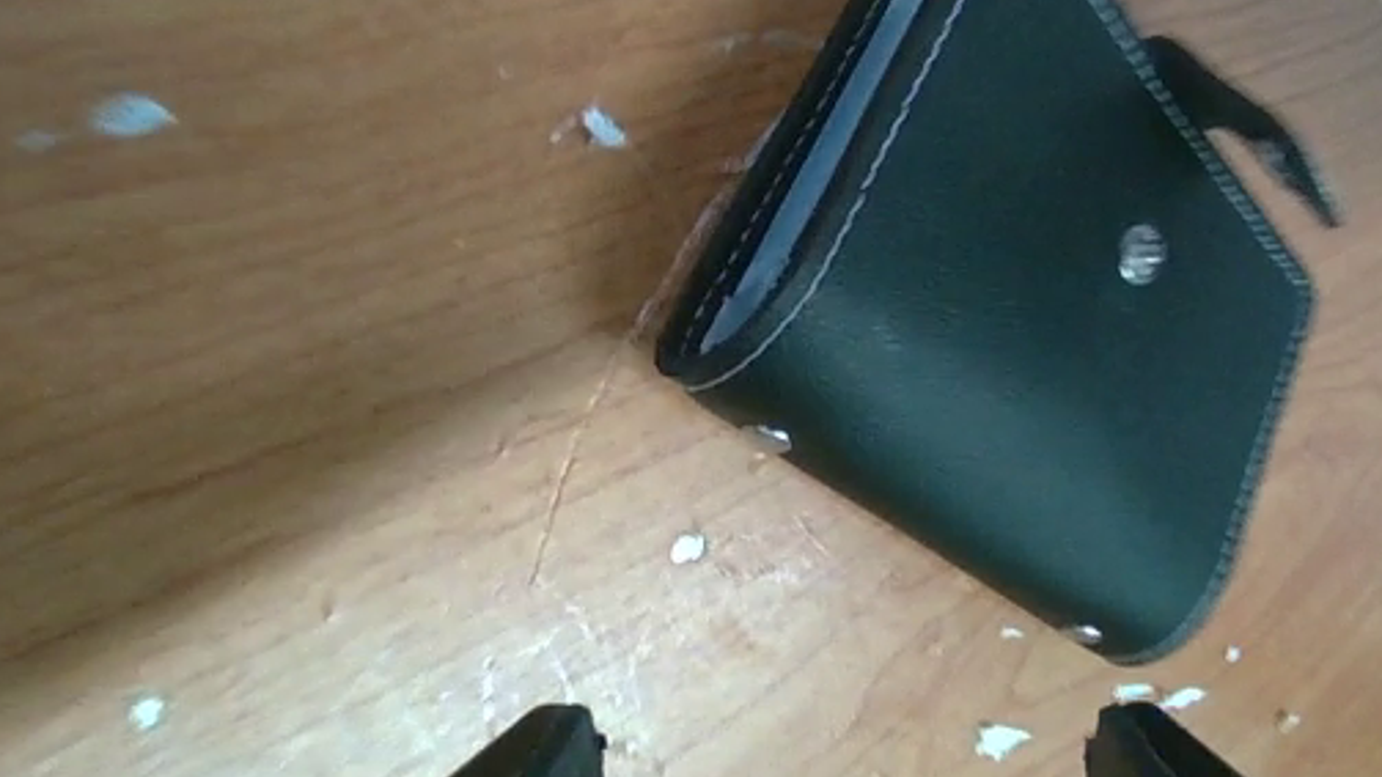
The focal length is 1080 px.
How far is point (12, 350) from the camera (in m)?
0.100
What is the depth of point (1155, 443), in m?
0.164
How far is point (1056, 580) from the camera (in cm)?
15.9
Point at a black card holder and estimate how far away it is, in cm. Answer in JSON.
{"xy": [990, 292], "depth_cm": 14.0}
